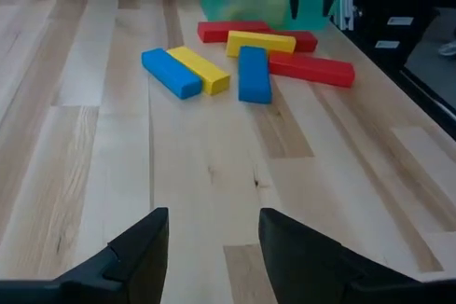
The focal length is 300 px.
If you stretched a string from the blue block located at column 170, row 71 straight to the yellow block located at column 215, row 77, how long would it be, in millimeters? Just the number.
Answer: 45
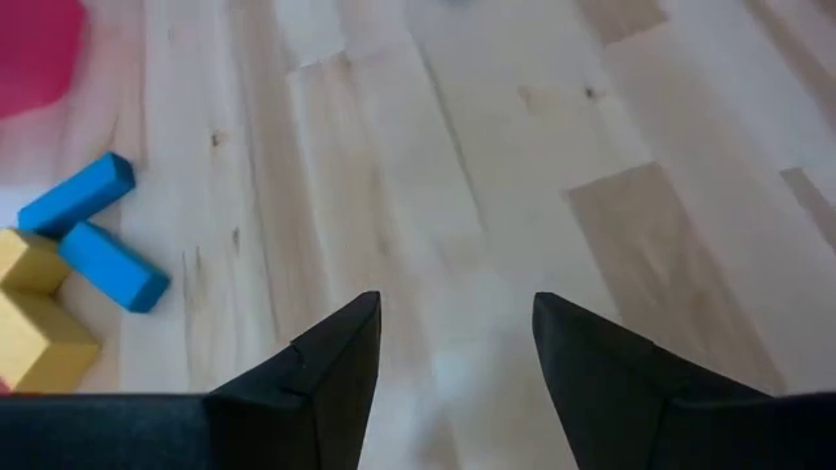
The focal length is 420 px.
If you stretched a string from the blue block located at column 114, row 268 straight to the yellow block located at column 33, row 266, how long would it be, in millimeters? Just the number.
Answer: 55
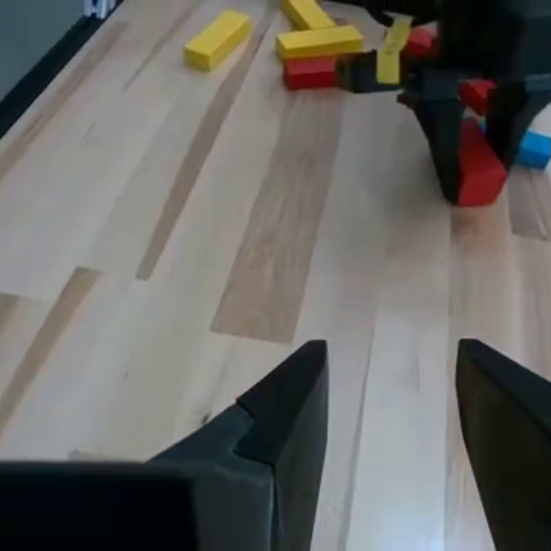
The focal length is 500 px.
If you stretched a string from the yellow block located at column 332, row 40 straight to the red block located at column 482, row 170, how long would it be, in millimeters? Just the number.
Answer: 204
